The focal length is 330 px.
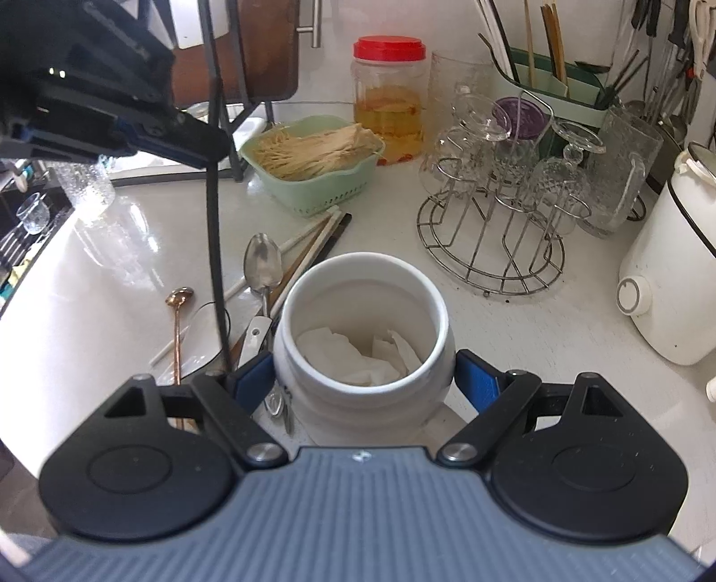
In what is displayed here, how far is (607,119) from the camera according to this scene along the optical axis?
0.915ft

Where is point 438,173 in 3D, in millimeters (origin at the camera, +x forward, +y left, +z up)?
(419, -103, 137)

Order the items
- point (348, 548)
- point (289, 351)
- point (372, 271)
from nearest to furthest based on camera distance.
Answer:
point (348, 548) < point (289, 351) < point (372, 271)

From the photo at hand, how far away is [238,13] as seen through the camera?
0.981 ft

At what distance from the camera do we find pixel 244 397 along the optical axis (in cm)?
9.6

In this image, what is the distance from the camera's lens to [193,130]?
127 millimetres

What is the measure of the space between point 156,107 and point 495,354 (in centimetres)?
27.6

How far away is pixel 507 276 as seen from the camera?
0.304m

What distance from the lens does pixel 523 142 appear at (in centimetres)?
27.2

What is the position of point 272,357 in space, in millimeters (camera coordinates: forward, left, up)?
(122, 35, -32)

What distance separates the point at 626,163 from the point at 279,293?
0.381 meters

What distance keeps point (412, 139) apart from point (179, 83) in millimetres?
364

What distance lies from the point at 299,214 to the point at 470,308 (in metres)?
0.203

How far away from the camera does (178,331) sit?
262 mm

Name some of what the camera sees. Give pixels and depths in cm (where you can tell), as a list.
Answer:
- red-lidded jar [389,99]: 37.6 cm
- steel spoon [262,264]: 29.1 cm
- white cooker [671,269]
- copper-toned spoon [179,298]: 28.4 cm
- white ceramic jar [365,345]: 16.7 cm
- bench [560,331]: 26.3 cm

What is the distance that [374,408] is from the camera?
0.106 metres

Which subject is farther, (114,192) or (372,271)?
(114,192)

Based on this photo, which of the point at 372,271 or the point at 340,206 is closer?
the point at 372,271
